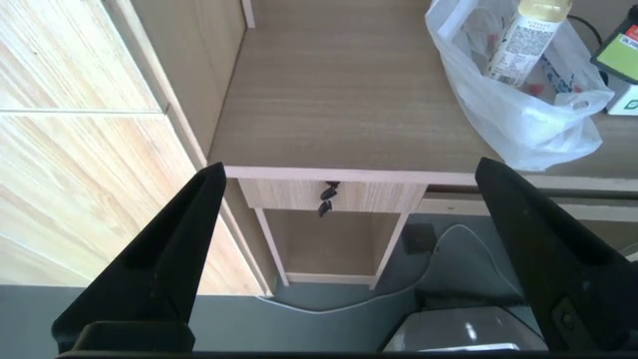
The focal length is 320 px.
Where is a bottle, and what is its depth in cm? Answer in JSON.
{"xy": [536, 20], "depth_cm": 40.6}
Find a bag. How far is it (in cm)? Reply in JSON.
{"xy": [541, 133], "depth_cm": 36.0}
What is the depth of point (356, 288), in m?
0.99
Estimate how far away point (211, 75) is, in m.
0.44
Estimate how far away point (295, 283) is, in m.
1.00
